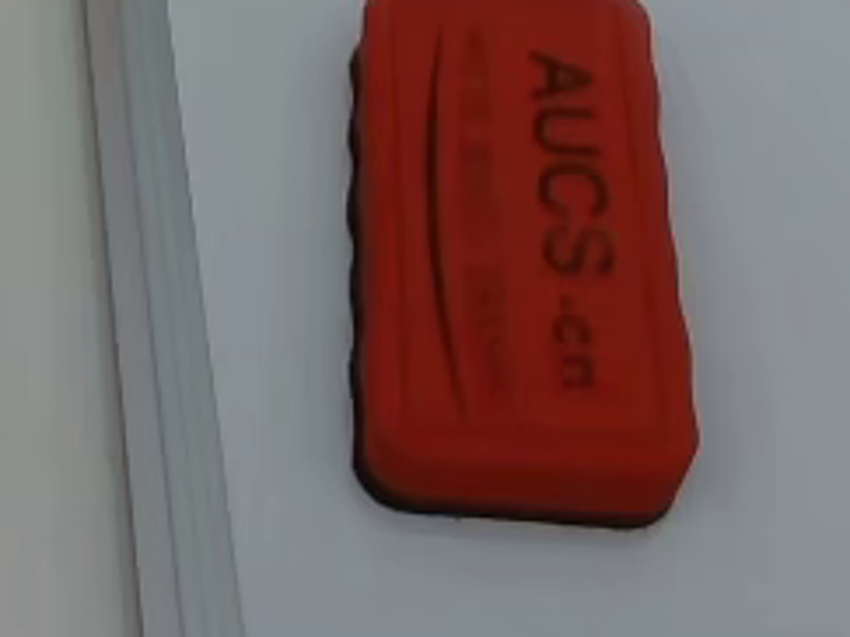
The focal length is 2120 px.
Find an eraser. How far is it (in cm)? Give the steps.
Pixel: (526, 246)
Edges: (355, 255), (674, 248)
Size in pixels = √((674 - 355)² + (255 - 248)²) = 319 px
True size ≈ 5.9 cm
Depth = focal length · true size / size in pixels = 2120 · 5.9 / 319 = 39.2 cm
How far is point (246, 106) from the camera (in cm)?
44.6
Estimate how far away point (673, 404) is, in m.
0.379
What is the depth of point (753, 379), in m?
0.407
